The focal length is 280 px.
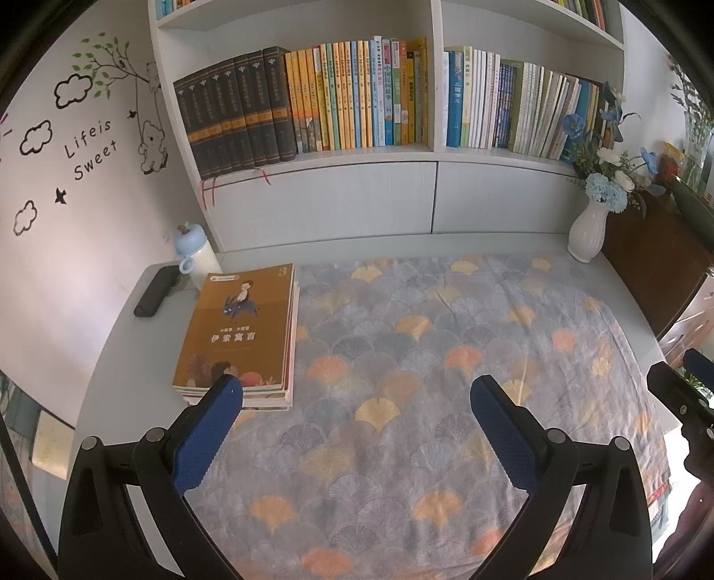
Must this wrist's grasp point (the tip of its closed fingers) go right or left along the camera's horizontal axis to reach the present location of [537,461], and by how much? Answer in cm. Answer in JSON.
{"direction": "right", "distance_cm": 5.2}

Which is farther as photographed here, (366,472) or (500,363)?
(500,363)

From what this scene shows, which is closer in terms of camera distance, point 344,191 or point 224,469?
point 224,469

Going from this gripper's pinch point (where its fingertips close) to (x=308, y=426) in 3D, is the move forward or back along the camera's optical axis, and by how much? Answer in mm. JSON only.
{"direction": "forward", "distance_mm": 180}

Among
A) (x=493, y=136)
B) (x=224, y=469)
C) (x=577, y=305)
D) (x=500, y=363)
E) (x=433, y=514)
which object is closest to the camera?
(x=433, y=514)

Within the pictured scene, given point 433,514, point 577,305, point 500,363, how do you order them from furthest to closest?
point 577,305
point 500,363
point 433,514

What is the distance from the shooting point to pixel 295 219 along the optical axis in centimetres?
54.5

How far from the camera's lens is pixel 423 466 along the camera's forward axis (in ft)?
0.874

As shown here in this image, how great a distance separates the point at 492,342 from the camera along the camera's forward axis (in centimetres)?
36.8

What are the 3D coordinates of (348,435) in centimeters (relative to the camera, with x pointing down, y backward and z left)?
(16.5, -30.1, 0.6)

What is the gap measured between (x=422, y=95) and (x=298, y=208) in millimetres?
332

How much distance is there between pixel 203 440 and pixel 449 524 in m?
0.292

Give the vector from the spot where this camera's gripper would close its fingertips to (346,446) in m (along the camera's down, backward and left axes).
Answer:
(0.141, -0.160, 0.008)

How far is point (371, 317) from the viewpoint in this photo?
0.422m

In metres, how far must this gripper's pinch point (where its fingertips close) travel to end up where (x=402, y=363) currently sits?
0.246

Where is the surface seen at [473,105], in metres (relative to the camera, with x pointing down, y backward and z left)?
(-0.372, -0.402, -0.232)

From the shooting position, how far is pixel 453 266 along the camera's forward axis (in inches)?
19.43

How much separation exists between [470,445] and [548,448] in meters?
0.270

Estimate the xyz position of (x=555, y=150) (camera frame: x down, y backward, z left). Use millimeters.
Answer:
(-341, -440, -468)

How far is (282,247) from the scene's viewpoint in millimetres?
584

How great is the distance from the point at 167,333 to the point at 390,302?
426mm

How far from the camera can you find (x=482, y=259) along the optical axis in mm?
502

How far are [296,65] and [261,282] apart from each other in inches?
15.58

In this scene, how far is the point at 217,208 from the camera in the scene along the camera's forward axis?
1.675 ft

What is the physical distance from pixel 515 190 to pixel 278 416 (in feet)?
2.007

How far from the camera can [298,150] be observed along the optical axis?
18.93 inches

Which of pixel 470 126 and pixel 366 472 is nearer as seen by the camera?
pixel 366 472
